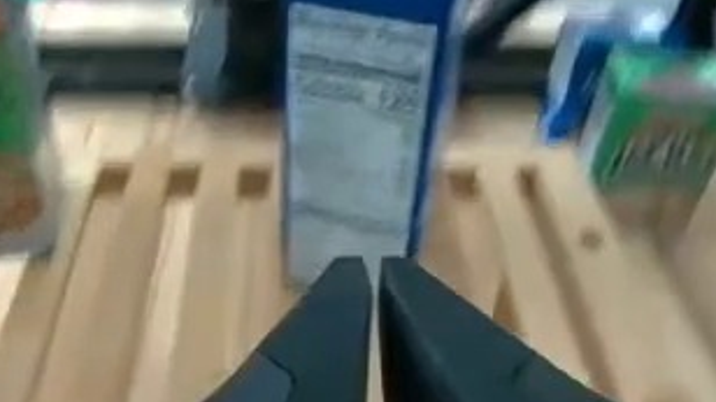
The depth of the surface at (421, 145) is twenty-one centimetres.
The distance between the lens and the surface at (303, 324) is eight centimetres.
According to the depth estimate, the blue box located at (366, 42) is nineteen centimetres from the camera.
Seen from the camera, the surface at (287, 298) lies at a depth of twenty-five centimetres.
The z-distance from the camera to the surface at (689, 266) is fifty-one centimetres.
